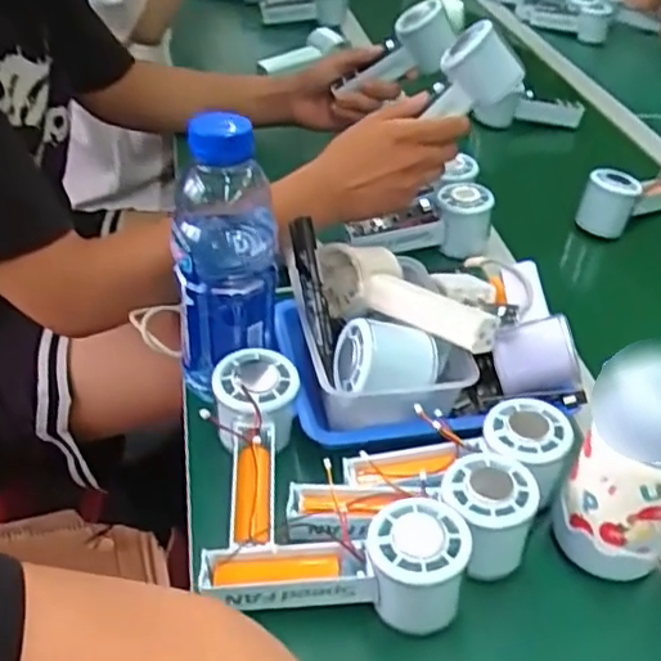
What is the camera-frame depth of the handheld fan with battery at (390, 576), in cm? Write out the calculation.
Opposite edges: (202, 552), (460, 590)
Physical span parallel to the image plane ≈ 14.8 cm
Apparent span = sqrt((460 - 202)^2 + (590 - 552)^2) = 261 px
Focal length ≈ 750 px
Depth = focal length * physical span / apparent span = 750 * 14.8 / 261 = 42.5 cm
